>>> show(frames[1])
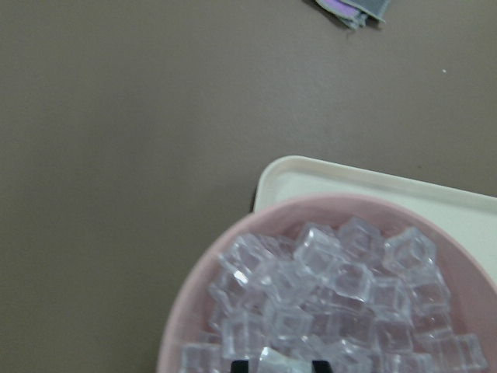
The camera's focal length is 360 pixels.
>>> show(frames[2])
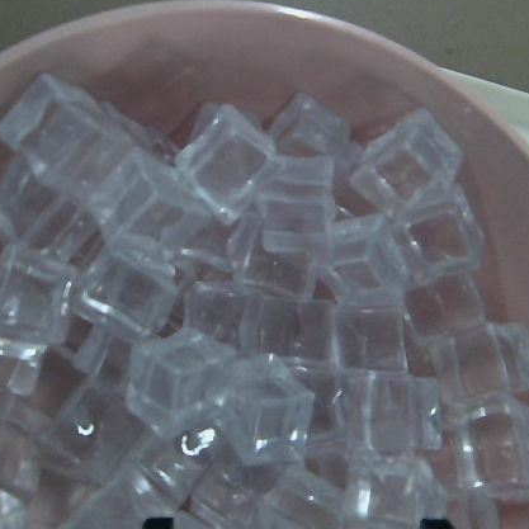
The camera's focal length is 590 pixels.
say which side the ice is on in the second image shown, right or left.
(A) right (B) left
(B)
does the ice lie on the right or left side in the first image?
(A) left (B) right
(B)
